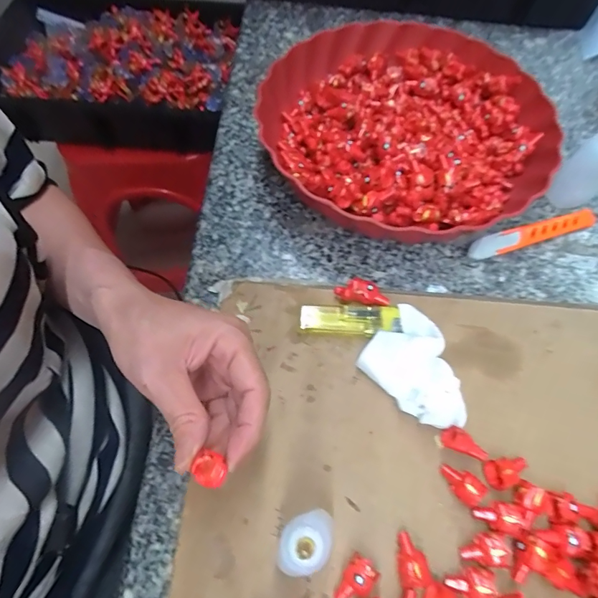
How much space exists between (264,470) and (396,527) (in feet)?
0.275

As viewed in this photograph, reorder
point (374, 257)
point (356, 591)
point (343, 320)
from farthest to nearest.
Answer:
point (374, 257)
point (343, 320)
point (356, 591)

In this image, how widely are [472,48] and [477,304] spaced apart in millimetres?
259

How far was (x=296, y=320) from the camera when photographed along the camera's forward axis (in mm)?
295

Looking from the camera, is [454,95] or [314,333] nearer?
[314,333]

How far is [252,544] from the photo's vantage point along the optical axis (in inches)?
9.23

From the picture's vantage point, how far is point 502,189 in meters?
0.343

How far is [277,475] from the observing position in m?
0.250

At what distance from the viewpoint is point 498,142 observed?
367 millimetres

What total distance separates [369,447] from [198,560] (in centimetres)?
11.8

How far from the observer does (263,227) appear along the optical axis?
342 millimetres

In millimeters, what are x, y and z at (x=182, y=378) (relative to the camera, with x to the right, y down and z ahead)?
(-62, 42, 216)

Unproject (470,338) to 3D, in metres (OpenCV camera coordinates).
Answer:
(0.123, 0.028, 0.292)

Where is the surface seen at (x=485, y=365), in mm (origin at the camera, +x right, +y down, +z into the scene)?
(129, 46, 283)

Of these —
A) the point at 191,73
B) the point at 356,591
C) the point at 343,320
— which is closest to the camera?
the point at 356,591

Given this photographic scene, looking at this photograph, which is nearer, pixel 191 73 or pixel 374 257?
pixel 374 257

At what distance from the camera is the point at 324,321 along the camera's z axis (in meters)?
0.286

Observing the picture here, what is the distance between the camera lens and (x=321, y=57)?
15.33 inches

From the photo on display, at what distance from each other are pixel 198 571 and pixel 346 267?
0.225m

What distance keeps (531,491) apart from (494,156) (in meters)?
0.271

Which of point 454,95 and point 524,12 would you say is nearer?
point 454,95

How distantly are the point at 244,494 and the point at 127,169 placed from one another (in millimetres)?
646

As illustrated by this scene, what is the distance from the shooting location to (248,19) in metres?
0.475
